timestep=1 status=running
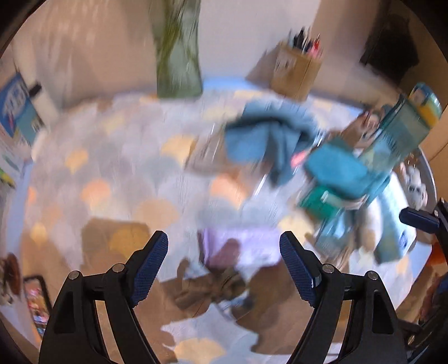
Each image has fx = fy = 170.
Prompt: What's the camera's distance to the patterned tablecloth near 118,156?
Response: 216 millimetres

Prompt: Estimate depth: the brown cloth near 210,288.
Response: 158 millimetres

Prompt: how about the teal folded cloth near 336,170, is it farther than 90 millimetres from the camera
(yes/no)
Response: yes

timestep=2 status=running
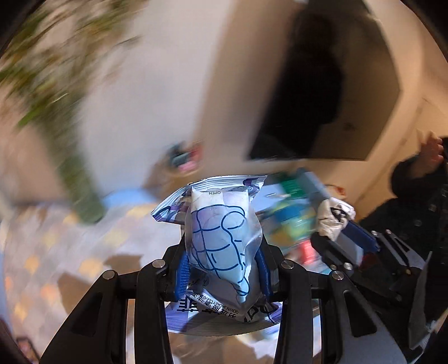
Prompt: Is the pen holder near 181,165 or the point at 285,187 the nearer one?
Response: the pen holder near 181,165

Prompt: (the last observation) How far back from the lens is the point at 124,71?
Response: 216 millimetres

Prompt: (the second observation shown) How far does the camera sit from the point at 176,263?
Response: 81 millimetres

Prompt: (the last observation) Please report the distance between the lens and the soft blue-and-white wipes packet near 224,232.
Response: 86 millimetres

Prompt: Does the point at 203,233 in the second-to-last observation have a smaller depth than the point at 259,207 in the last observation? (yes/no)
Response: yes

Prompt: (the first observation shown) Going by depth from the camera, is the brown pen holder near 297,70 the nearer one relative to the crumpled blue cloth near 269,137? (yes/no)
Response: no

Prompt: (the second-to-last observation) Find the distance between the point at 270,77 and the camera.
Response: 343 millimetres

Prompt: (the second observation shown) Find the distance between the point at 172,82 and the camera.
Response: 275 millimetres

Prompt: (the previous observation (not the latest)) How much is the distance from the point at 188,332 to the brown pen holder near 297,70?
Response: 430 millimetres

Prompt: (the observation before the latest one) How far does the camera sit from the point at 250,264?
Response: 154 millimetres

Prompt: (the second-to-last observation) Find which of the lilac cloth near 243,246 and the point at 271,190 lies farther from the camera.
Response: the point at 271,190

